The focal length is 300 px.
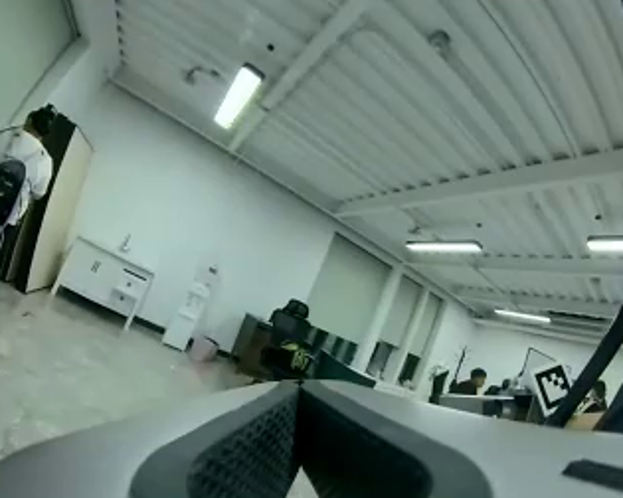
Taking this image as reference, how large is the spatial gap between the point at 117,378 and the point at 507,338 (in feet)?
20.587

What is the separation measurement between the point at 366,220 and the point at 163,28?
4.059m

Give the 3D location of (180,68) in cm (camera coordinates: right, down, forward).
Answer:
(-151.3, -211.4, 295.7)

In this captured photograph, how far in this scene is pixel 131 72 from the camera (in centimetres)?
334.3

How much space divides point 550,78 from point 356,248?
4246 mm

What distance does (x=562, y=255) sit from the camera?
3.346 m

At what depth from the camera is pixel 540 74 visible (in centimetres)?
149.1

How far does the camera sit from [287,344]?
3364mm

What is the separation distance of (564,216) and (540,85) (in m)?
1.735

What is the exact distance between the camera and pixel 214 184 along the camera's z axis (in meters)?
4.209

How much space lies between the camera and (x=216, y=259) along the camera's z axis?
166.49 inches

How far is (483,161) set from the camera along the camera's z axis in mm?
2538

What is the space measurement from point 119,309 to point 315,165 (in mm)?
3155

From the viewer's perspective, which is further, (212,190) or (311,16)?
(212,190)

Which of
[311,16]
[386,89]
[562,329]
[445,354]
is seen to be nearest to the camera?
[311,16]

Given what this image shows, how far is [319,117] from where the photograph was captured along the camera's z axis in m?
2.974

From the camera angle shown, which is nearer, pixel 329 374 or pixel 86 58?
pixel 86 58

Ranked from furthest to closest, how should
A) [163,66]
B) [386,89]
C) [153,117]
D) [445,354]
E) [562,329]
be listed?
[445,354] → [562,329] → [153,117] → [163,66] → [386,89]

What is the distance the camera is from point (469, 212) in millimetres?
3456

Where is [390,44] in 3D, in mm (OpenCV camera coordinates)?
(568, -1433, 1807)

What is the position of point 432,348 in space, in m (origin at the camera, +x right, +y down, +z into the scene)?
(2.390, 1.986, 5.574)

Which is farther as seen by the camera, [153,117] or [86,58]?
[153,117]

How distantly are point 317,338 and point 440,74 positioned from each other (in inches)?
172.91
